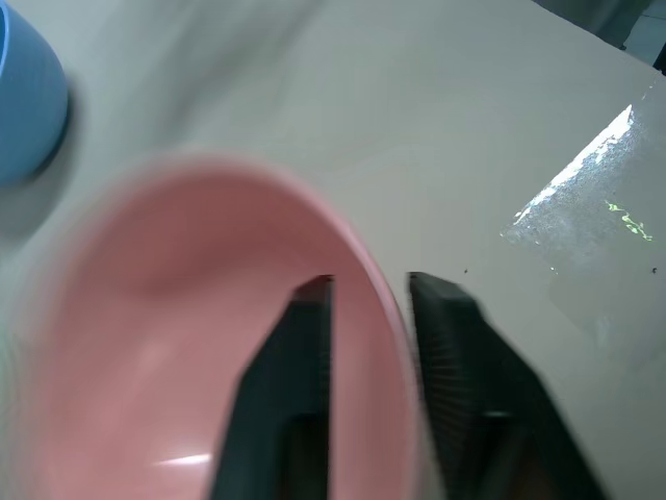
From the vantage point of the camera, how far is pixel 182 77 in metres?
0.259

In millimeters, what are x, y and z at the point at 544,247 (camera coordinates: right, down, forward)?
(76, -2, 146)

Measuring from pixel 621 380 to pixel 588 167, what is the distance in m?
0.073

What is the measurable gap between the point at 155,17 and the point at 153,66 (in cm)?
4.0

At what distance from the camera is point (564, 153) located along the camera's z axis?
14.9 cm

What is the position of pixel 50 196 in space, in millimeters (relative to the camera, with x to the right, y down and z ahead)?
(-211, -41, 302)

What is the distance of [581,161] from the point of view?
0.146 metres

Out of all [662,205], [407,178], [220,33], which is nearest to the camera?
[662,205]

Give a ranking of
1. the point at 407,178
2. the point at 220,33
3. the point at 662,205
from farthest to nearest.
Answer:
the point at 220,33
the point at 407,178
the point at 662,205

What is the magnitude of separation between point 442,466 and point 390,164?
0.131 m

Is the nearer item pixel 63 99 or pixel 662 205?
pixel 662 205

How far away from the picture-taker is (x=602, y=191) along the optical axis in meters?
0.141

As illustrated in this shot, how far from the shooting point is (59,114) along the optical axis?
282mm

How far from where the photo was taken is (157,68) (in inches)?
10.75

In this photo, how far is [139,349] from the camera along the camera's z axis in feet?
0.508

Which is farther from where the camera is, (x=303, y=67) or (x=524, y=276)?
(x=303, y=67)

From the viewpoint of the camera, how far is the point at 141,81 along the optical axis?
27.9cm

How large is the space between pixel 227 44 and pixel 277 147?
0.285ft

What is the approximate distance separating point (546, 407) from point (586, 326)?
8.8 centimetres

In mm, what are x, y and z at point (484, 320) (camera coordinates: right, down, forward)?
(27, 12, 74)

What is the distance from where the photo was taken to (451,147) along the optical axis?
16.9 centimetres

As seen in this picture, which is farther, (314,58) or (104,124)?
(104,124)

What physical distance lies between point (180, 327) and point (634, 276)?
16.2 centimetres
